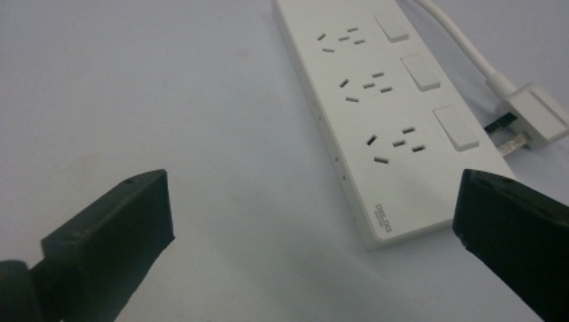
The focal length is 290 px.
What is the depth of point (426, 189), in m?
0.16
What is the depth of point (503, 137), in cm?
18.9
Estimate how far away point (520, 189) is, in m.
0.07
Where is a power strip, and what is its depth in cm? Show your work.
Location: (376, 114)
Edge pixels: (320, 130), (447, 77)
Size in pixels = √((447 − 320)² + (130 − 77)²) = 138 px
Real size ≈ 8.8 cm
Distance = focal length × real size / size in pixels = 290 × 8.8 / 138 = 18.5 cm
